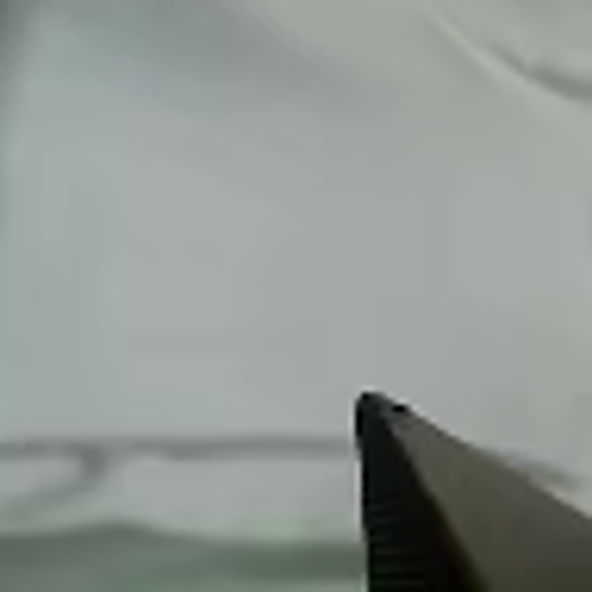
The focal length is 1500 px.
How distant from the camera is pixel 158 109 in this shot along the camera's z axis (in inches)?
13.93

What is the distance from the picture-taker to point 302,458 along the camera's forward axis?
378 millimetres

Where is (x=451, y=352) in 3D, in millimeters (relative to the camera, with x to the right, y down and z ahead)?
(41, 15, 400)

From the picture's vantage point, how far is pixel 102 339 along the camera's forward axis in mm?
350

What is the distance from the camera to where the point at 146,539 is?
1.172 ft

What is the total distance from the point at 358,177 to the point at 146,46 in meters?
0.067

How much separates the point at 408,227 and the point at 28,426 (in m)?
0.114

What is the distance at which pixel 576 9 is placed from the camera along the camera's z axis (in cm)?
41.5

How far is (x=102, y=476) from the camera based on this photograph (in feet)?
1.152

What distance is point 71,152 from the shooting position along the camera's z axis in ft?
1.126

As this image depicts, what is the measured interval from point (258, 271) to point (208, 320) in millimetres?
18

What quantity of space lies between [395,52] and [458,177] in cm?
3.7

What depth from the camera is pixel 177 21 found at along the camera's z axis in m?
0.355

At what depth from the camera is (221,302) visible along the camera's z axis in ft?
1.197

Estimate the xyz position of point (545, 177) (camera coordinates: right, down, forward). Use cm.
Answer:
(6.7, -3.2, 41.2)

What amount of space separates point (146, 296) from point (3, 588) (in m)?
0.075

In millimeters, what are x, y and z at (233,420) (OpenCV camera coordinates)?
(-15, 30, 368)

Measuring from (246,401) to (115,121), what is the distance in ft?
0.251
